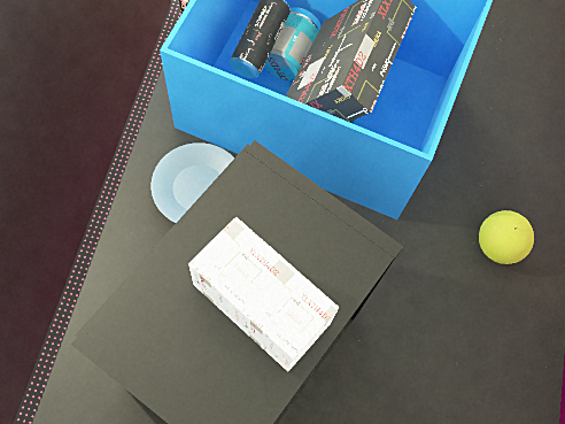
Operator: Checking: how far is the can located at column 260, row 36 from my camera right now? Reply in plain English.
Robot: Its depth is about 1.081 metres.
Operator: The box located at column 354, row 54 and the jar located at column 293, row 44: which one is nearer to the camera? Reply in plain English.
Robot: It's the box.
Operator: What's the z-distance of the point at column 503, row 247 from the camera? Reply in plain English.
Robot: About 1.027 metres.
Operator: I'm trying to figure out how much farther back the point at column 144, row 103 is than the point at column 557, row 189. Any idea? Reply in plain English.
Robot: The point at column 144, row 103 is farther by 1.024 metres.
